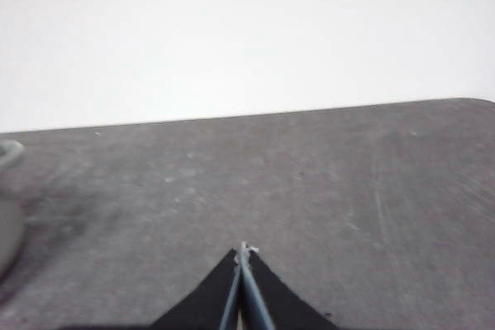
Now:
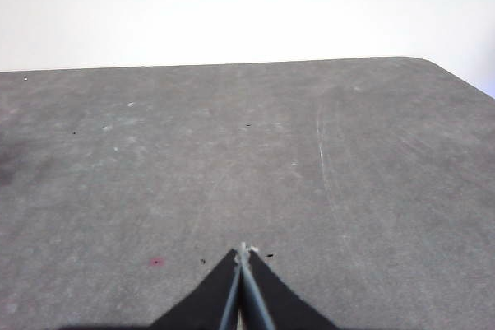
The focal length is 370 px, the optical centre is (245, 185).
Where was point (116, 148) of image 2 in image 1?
[177, 199]
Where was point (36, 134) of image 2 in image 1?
[106, 186]
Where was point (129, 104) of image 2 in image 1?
[189, 156]
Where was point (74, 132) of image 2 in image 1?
[139, 184]
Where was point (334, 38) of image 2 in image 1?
[387, 83]
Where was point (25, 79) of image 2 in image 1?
[98, 134]
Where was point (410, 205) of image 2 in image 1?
[479, 262]
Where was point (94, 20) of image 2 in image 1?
[158, 79]
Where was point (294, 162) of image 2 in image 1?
[350, 213]
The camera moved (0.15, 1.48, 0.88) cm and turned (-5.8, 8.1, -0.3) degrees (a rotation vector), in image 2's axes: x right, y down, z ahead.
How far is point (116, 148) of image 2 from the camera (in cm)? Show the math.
In image 1: (177, 199)
Lens distortion: small
Corrected for the turn = (177, 199) rotated by (5.8, -8.1, 0.3) degrees = (121, 161)
Disparity in y = 161 - 148 = 13 px
Pixels from centre = 161 - 185 = -24 px
Depth = (focal length · move down - pixels from centre · move ahead) / disparity = (370 · 1.48 - (-24) · 0.88) / 13 = (547.6 - (-21.12)) / 13 = 568.72 / 13 = 43.7 cm
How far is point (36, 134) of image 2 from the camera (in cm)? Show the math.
In image 1: (106, 186)
Lens distortion: small
Corrected for the turn = (106, 186) rotated by (5.8, -8.1, 0.3) degrees = (42, 146)
Disparity in y = 146 - 134 = 12 px
Pixels from centre = 146 - 185 = -39 px
Depth = (focal length · move down - pixels from centre · move ahead) / disparity = (370 · 1.48 - (-39) · 0.88) / 12 = (547.6 - (-34.32)) / 12 = 581.92 / 12 = 48.5 cm
